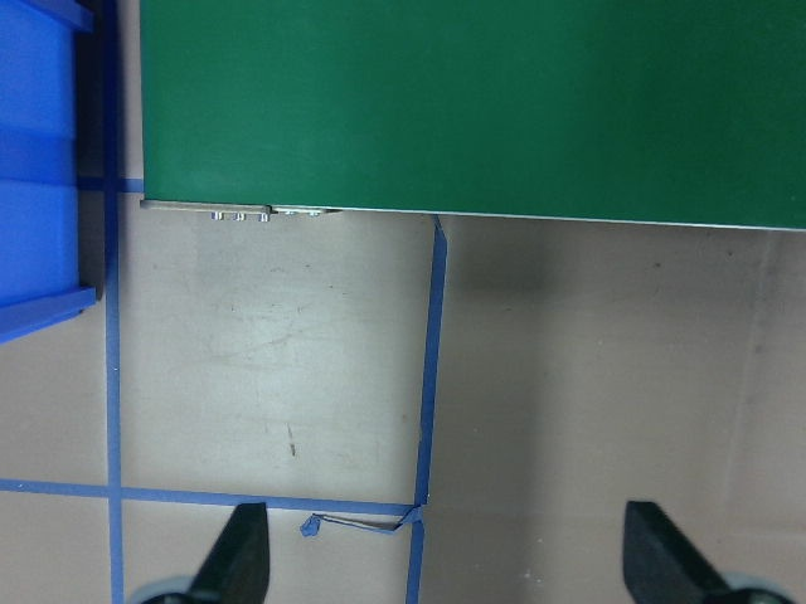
Query: How far are the fingers' ends from the blue bin near 40,292?
Result: Approximately 33.9 centimeters
